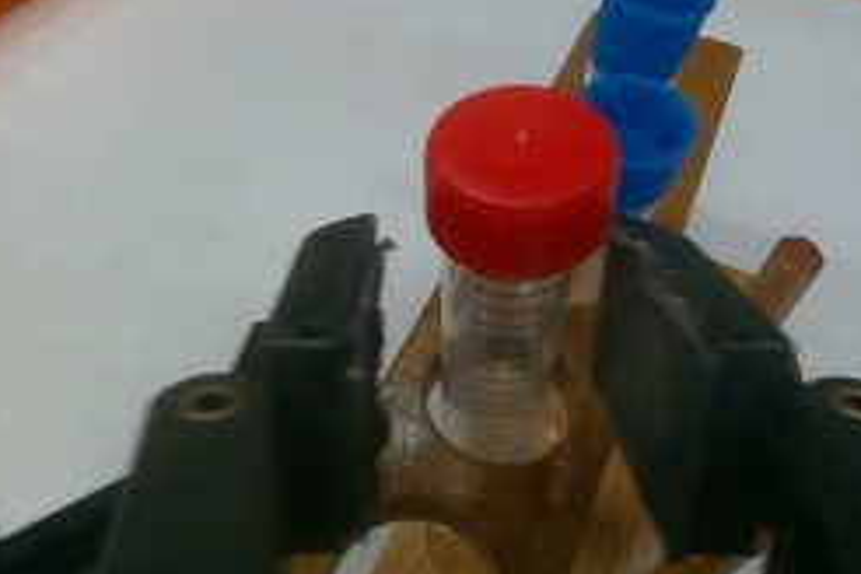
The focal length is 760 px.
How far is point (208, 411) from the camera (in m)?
0.069
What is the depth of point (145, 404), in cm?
20.6
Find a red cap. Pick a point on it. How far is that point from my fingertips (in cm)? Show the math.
Where the fingertips would meet: pixel (475, 284), depth ≈ 11.2 cm
Red cap: pixel (523, 145), depth ≈ 6.9 cm
Ahead = object depth − fingertip depth = 6.9 − 11.2 = -4.3 cm
Right of the fingertips ≈ 0.1 cm
Down from the fingertips ≈ -1.5 cm
Total distance = √(ahead² + right² + down²) = √((-4.3)² + 0.1² + (-1.5)²) = 4.6 cm
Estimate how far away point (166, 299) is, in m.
0.228
